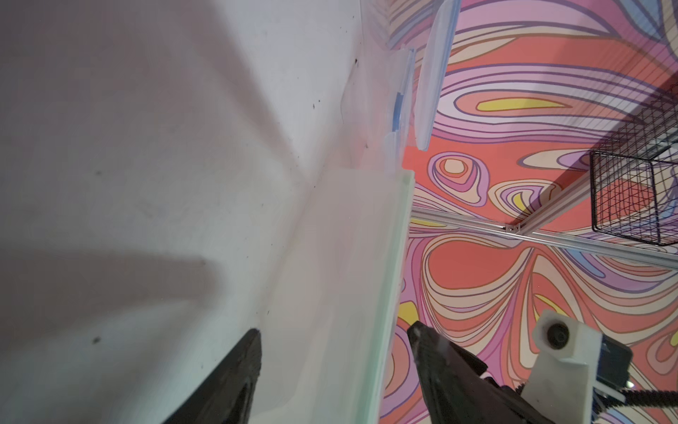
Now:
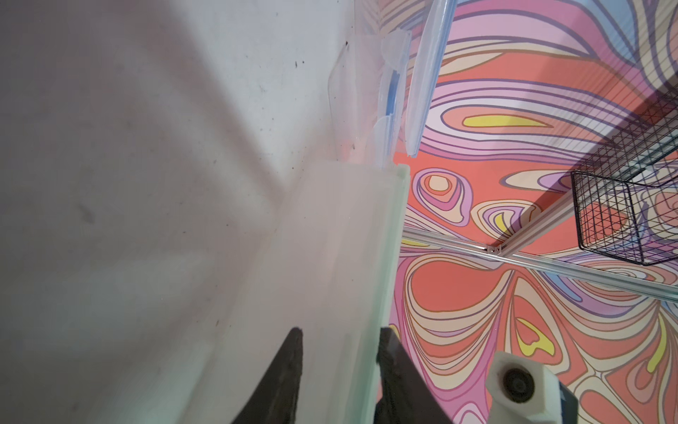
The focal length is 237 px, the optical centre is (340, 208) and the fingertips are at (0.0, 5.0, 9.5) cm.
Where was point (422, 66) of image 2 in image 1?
[427, 75]
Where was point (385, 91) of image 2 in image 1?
[391, 110]
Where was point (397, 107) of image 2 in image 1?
[403, 120]
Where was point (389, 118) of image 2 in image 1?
[395, 133]
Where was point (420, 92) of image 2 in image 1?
[426, 97]
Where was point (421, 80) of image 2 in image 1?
[427, 87]
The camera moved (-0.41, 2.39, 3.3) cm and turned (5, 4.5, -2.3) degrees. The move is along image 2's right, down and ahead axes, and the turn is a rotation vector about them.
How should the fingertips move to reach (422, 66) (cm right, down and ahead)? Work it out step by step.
In image 1: (427, 75)
Lens distortion: small
With the camera's turn undone = (427, 75) rotated by (-5, -4.5, 2.3) degrees = (408, 107)
Shift in y = 107 - 66 = 41 px
Pixels from centre = 107 - 208 = -101 px
Depth = (focal length × move down - pixels from centre × move ahead) / shift = (237 × 2.39 - (-101) × 3.3) / 41 = (566.43 - (-333.3)) / 41 = 899.73 / 41 = 21.9 cm
Right of the camera ≈ 7.6 cm
Down from the camera ≈ -12.3 cm
From the fingertips = (right, down, depth) - fingertips = (7.6, -12.3, 21.9) - (0.0, 5.0, 9.5) = (7.6, -17.3, 12.4) cm
Is that point where the fingertips would close? no
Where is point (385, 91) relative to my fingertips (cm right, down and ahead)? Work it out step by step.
In image 1: (391, 110)
Lens distortion: small
With the camera's turn undone = (391, 110) rotated by (-5, -4.5, 2.3) degrees = (374, 136)
Shift in y = 136 - 91 = 45 px
Pixels from centre = 136 - 208 = -72 px
Depth = (focal length × move down - pixels from centre × move ahead) / shift = (237 × 2.39 - (-72) × 3.3) / 45 = (566.43 - (-237.6)) / 45 = 804.03 / 45 = 17.9 cm
Right of the camera ≈ 3.4 cm
Down from the camera ≈ -8.3 cm
From the fingertips = (right, down, depth) - fingertips = (3.4, -8.3, 17.9) - (0.0, 5.0, 9.5) = (3.4, -13.3, 8.4) cm
Is that point where the fingertips would close? no
